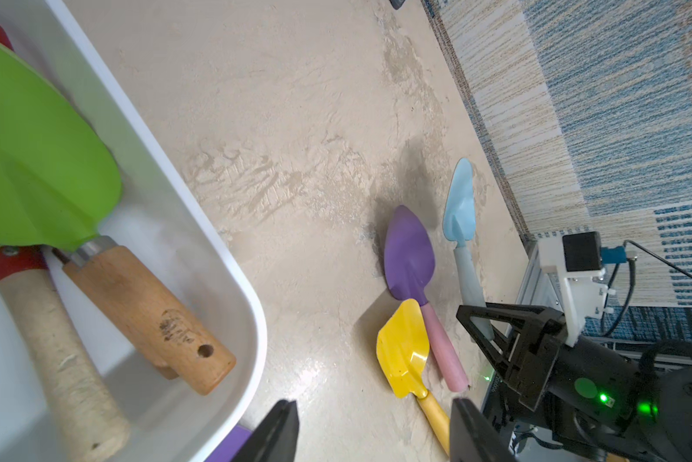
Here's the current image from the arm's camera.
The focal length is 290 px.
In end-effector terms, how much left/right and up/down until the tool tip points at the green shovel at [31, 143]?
16.5 cm to the left, then 6.7 cm up

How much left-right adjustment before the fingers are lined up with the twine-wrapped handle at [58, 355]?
14.3 cm to the left

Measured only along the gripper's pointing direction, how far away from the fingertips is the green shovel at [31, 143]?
8.3 cm

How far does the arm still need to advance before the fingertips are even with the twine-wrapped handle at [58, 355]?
3.4 cm

